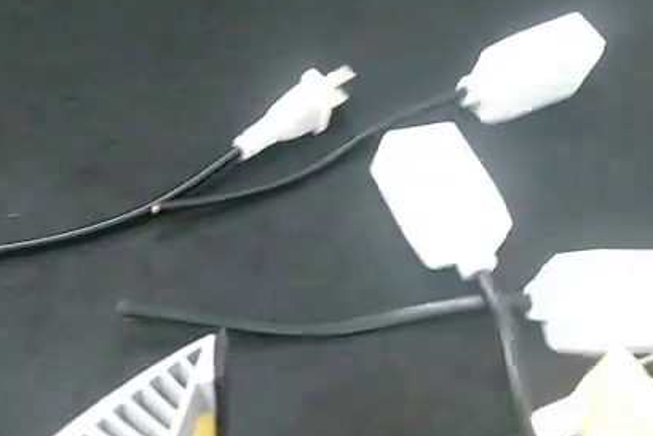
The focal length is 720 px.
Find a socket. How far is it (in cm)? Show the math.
Pixel: (444, 194)
Edges: (403, 129), (483, 270)
Apparent size = sqrt((483 - 403)^2 + (270 - 129)^2) = 162 px
Physical size: about 5.5 cm
Depth = focal length * physical size / apparent size = 720 * 5.5 / 162 = 24.4 cm
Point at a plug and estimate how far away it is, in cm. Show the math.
Pixel: (300, 109)
Edges: (280, 97), (314, 133)
Apparent size = sqrt((314 - 280)^2 + (133 - 97)^2) = 50 px
Physical size: about 1.7 cm
Depth = focal length * physical size / apparent size = 720 * 1.7 / 50 = 24.5 cm
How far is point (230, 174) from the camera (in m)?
0.236
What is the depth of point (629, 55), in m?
0.296
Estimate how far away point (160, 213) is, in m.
0.226
